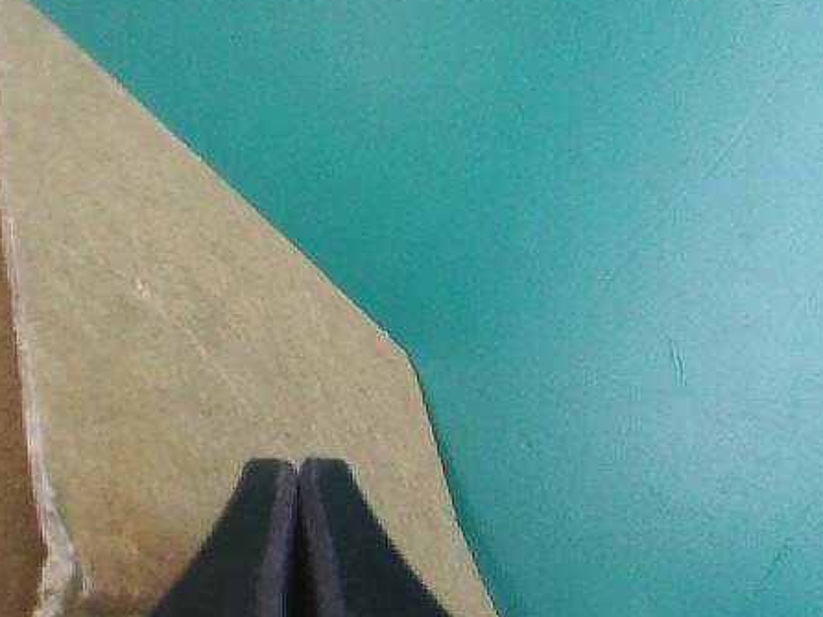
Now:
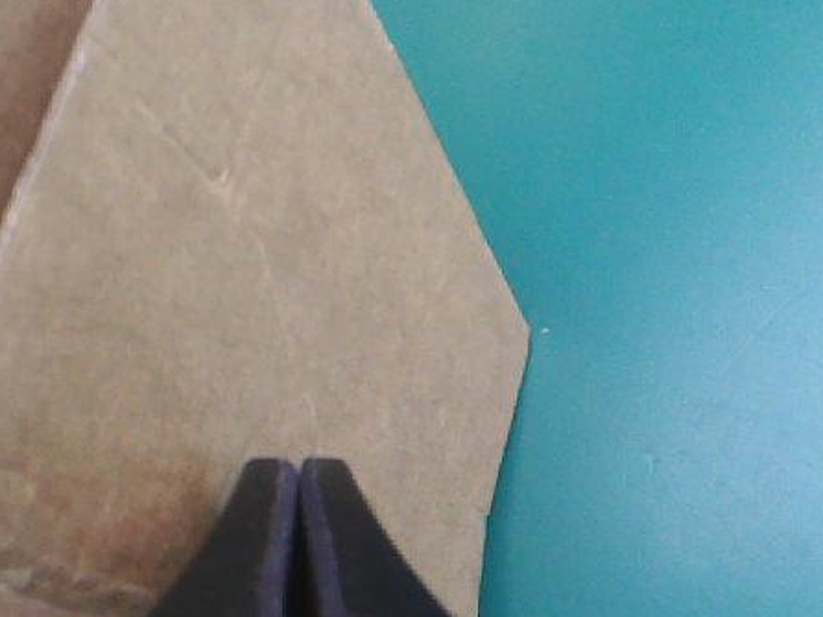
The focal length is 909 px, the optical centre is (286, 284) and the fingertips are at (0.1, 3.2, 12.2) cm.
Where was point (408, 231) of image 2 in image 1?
[282, 295]
